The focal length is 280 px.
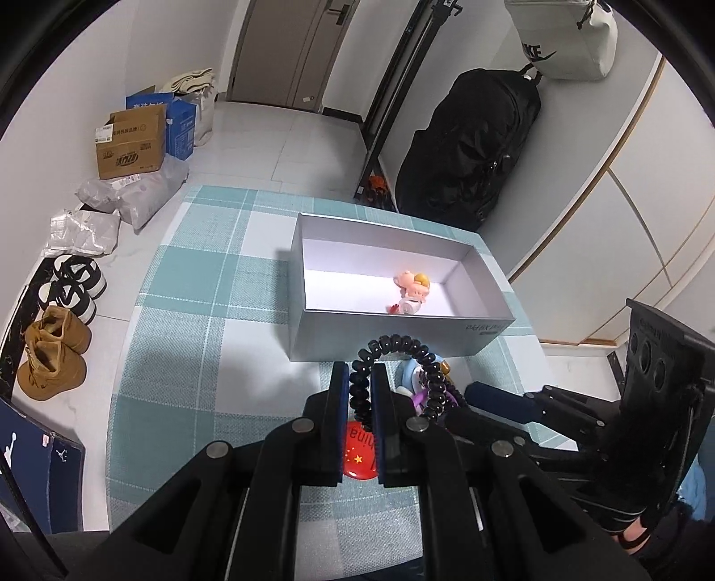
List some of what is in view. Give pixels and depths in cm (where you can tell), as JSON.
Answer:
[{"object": "red round badge", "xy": [360, 452], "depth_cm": 16.0}, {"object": "black spiral coil bracelet", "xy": [405, 353]}, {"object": "teal checked tablecloth", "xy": [201, 358], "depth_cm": 16.8}]

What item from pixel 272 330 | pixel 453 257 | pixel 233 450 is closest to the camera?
pixel 233 450

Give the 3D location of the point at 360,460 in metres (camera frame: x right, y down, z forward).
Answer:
(0.002, 0.099, 0.156)

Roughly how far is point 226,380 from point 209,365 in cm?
1.7

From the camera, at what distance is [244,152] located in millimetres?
1170

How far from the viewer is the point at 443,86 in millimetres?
752

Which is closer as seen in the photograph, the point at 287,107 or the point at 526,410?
the point at 526,410

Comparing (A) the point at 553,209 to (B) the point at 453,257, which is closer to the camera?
(B) the point at 453,257

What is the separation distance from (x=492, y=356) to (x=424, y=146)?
1.674ft

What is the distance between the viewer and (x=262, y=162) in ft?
3.786

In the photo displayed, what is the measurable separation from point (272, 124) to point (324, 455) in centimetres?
199.1

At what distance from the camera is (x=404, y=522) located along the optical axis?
14.0 cm

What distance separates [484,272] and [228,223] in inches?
10.39

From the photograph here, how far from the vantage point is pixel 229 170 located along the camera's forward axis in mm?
1038

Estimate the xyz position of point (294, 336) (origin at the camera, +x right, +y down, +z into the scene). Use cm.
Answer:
(-4.1, 2.1, 17.4)

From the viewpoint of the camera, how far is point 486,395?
0.166 m

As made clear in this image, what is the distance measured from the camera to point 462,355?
0.244 meters

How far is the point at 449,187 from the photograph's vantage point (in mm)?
509
